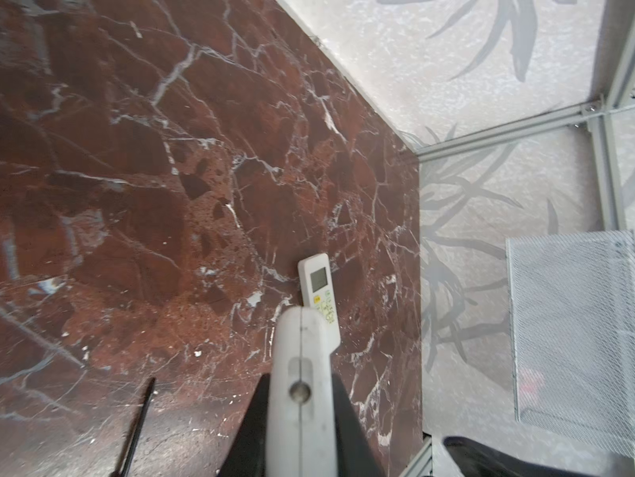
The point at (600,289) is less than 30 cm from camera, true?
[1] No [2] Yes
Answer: 1
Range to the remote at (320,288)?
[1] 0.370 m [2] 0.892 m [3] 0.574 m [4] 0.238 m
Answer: 1
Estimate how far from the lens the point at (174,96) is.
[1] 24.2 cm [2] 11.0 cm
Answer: 1
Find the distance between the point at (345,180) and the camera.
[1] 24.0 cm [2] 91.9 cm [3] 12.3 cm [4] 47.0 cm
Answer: 4
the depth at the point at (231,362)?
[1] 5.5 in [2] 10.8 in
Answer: 2
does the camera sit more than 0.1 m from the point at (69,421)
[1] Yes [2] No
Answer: 1
